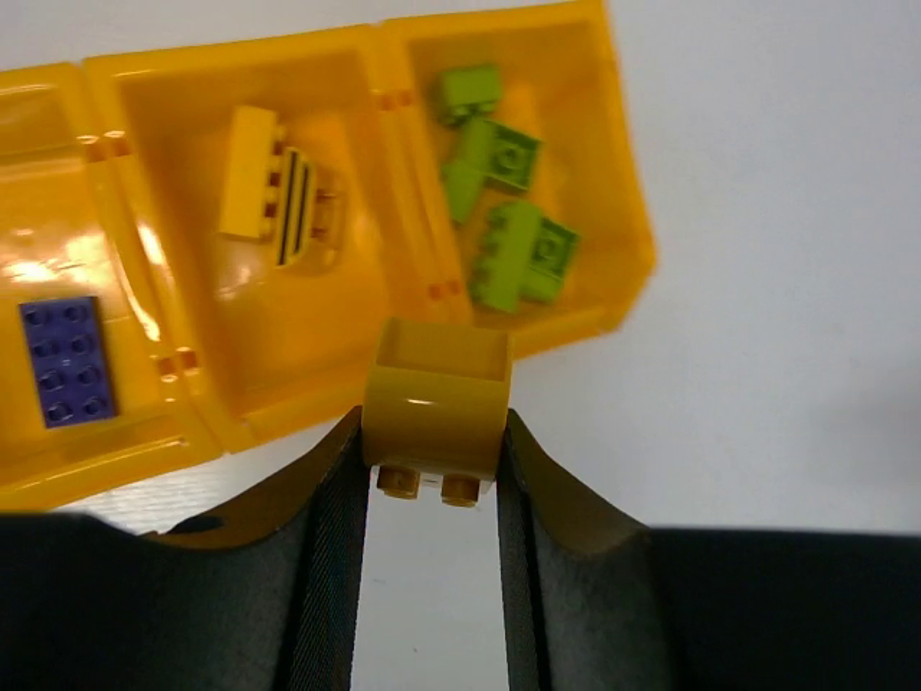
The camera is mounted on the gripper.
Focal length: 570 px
(1) between the orange-yellow lego at x=436, y=408 and the orange-yellow tray at x=616, y=216 which is further from camera
Solution: The orange-yellow tray.
(2) How long is the purple-blue lego at x=61, y=360 in reality?
Solution: 6.3 cm.
(3) What's the actual width across the orange-yellow lego at x=436, y=408?
Solution: 3.3 cm.
